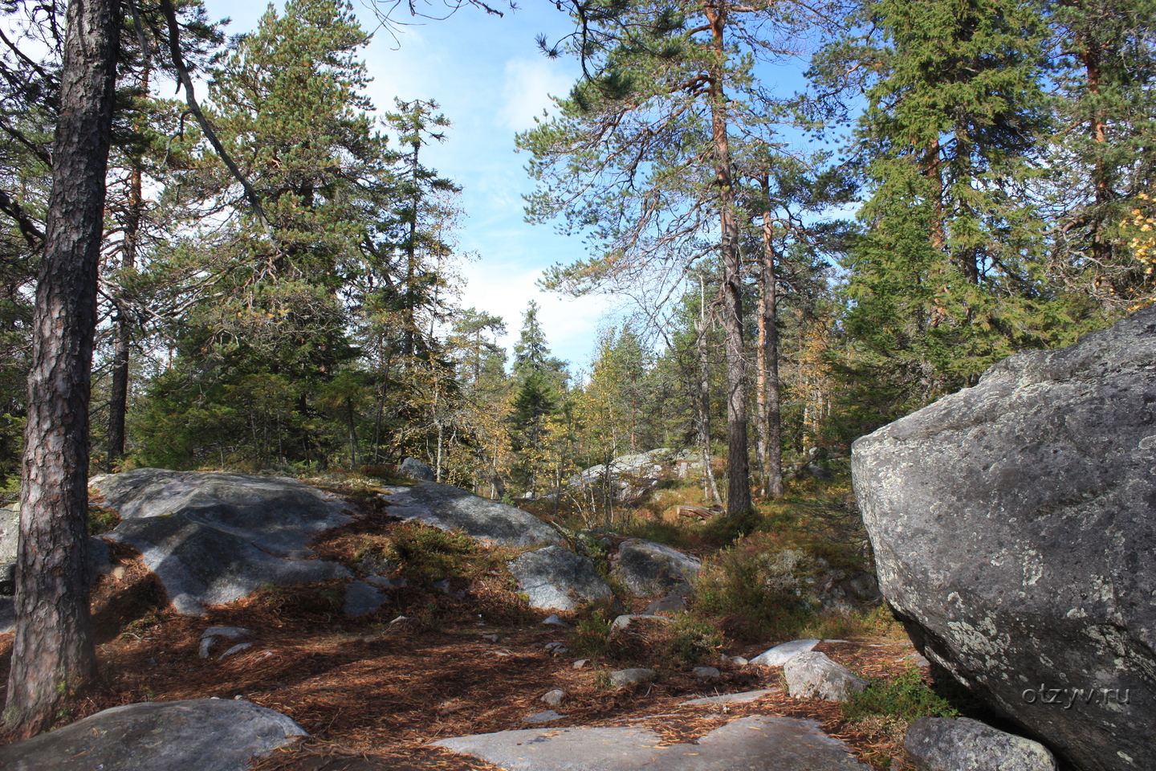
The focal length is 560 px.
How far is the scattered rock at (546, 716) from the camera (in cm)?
402.7
